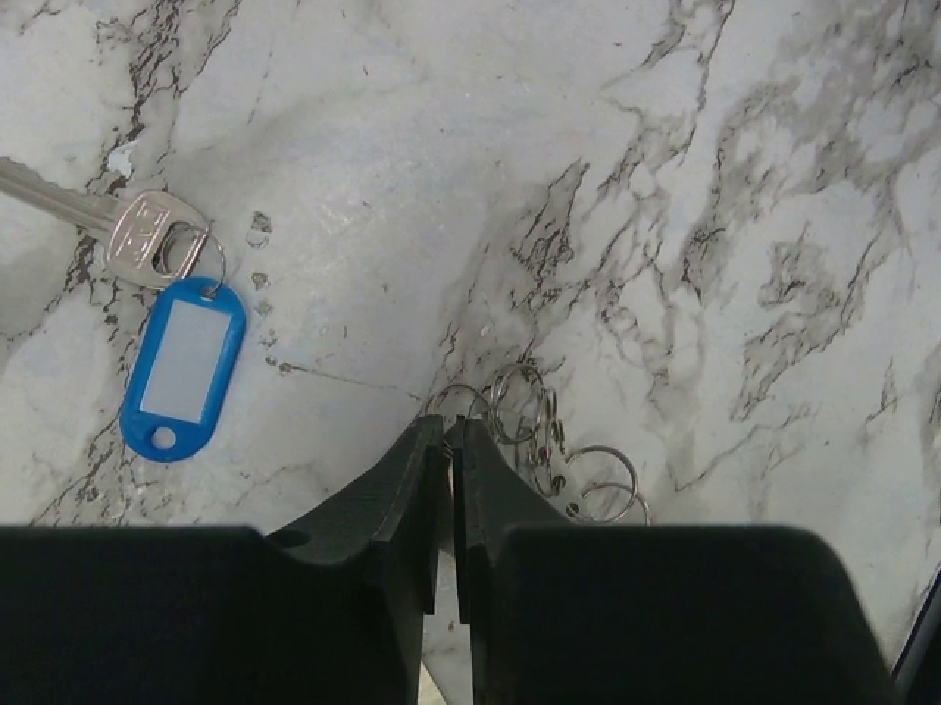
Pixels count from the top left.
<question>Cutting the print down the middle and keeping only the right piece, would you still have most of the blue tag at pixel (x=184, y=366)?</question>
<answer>no</answer>
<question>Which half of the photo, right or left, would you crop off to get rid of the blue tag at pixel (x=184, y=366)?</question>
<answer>left</answer>
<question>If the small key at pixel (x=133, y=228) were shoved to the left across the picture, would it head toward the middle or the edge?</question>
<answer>the edge</answer>
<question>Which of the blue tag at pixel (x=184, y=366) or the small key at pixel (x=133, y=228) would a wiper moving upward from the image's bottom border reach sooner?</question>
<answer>the blue tag</answer>
